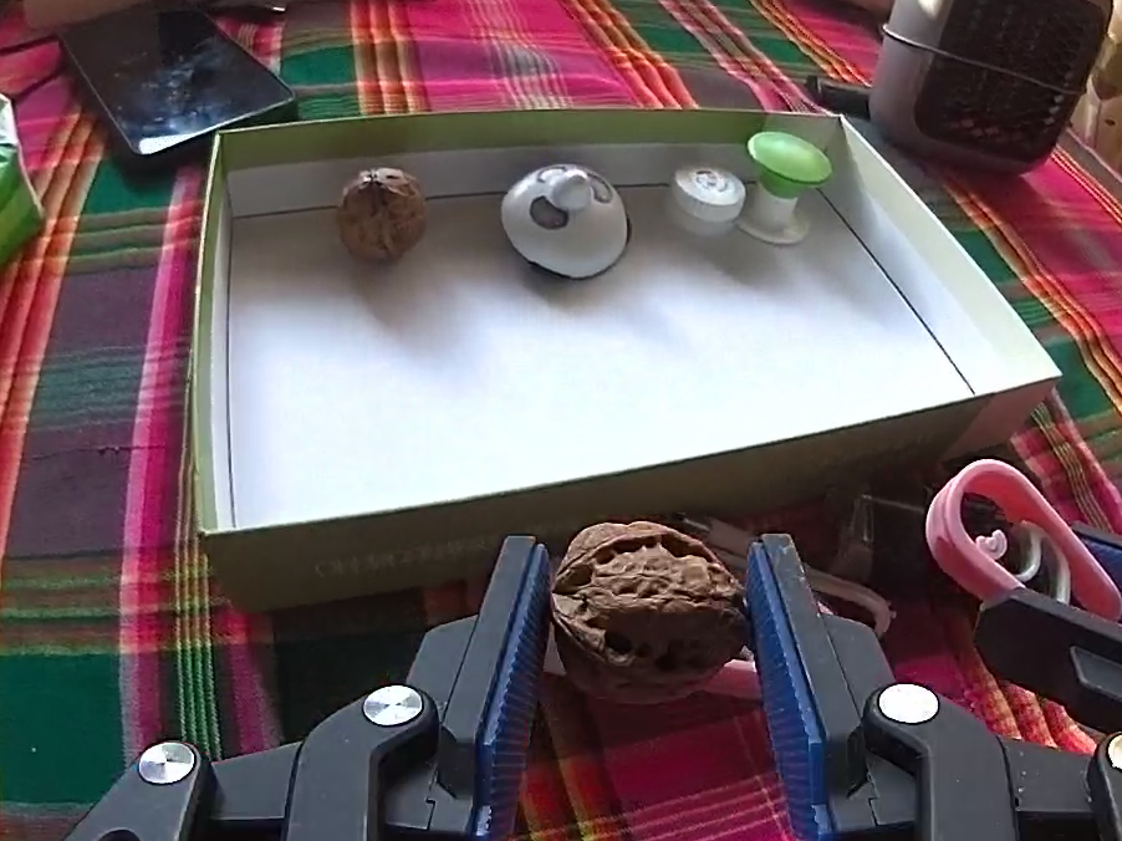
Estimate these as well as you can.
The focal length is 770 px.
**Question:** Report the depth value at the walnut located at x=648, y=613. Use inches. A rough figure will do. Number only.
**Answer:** 4

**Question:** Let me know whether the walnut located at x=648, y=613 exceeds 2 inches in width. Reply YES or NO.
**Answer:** NO

